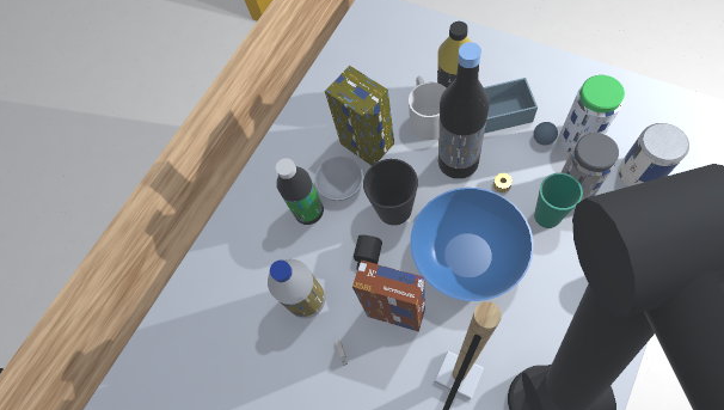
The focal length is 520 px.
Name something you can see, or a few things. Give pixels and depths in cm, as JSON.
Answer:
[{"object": "box", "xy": [361, 115], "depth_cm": 83.1}, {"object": "can", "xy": [654, 154], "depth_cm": 80.7}, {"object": "cup", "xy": [558, 196], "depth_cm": 87.4}, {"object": "charger", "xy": [367, 249], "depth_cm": 87.5}]

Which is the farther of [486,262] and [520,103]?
[520,103]

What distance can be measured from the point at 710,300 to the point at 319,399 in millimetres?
646

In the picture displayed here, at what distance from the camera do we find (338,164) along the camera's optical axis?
3.214 feet

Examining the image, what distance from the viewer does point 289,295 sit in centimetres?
76.3

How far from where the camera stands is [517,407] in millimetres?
749

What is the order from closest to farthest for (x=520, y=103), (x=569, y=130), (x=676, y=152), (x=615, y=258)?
(x=615, y=258), (x=676, y=152), (x=569, y=130), (x=520, y=103)

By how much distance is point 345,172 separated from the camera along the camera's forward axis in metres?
0.98

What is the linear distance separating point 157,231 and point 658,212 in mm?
819

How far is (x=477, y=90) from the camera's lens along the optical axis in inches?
29.64

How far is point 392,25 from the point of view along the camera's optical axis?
1120 mm

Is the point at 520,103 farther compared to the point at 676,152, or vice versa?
the point at 520,103

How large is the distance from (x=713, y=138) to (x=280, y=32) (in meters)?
0.83

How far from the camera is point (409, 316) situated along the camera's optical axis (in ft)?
2.47

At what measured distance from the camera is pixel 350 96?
848mm

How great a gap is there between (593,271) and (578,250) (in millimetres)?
21

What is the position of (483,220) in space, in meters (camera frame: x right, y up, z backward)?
(0.211, -0.027, -0.895)

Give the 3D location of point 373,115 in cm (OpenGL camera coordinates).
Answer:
(1.9, 14.8, -85.7)
